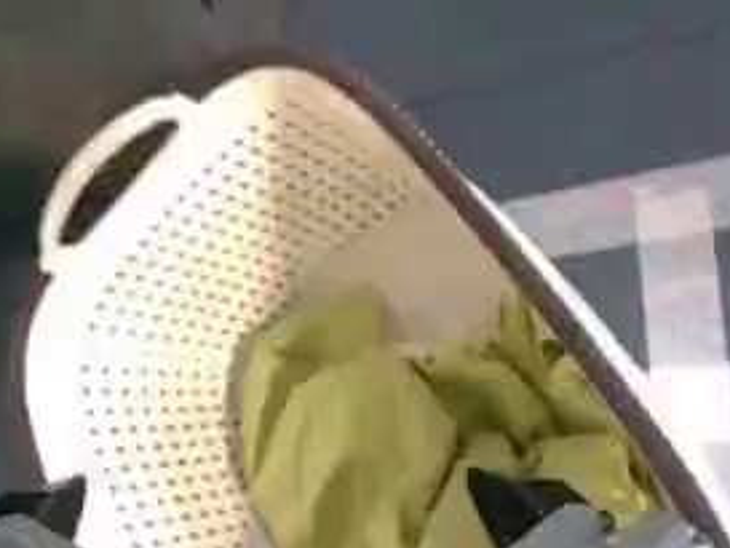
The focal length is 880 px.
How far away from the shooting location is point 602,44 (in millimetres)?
418

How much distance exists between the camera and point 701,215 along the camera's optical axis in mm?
390

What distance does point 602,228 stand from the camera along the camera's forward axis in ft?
1.34

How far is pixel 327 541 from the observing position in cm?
42.8

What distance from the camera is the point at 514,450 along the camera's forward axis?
0.41 metres

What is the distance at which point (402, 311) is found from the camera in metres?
0.45

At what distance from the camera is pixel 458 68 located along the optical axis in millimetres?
452

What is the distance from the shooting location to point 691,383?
384 millimetres

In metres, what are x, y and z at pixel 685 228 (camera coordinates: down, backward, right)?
(-0.019, -0.392, 0.132)

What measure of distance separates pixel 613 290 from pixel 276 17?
24.7 cm

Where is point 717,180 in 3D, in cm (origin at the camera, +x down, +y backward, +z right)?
(-3.9, -38.9, 14.3)

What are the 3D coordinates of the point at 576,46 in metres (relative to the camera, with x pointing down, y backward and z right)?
(-0.105, -0.424, 0.095)

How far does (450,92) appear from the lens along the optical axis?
17.79 inches

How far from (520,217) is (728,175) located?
88mm
